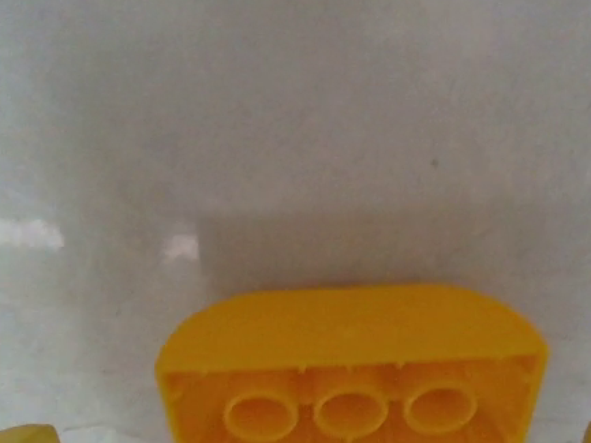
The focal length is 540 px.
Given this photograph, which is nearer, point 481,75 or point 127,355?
point 481,75

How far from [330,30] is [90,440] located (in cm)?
10.9

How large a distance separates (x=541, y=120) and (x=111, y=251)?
80 mm

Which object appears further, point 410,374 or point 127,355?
point 127,355

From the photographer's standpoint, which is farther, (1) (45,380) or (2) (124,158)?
(1) (45,380)

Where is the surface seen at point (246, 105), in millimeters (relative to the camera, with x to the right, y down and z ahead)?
(-8, -19, 88)

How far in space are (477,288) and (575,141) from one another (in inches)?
1.31

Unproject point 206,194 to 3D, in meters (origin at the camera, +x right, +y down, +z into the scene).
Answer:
(-0.016, -0.005, 0.095)

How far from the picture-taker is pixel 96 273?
0.10 m

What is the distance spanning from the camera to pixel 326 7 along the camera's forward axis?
8.0cm

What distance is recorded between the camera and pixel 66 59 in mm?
84

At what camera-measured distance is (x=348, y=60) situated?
3.31 inches

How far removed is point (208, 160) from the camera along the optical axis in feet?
0.30

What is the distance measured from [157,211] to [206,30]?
0.03 m

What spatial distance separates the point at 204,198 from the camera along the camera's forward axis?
0.10m

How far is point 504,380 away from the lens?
94 mm

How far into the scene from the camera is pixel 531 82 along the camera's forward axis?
8.6 cm

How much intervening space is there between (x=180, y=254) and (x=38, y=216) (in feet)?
0.09

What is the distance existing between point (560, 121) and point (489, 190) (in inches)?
0.63

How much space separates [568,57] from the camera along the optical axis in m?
0.08

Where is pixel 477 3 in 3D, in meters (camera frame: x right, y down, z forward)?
(0.027, -0.032, 0.080)
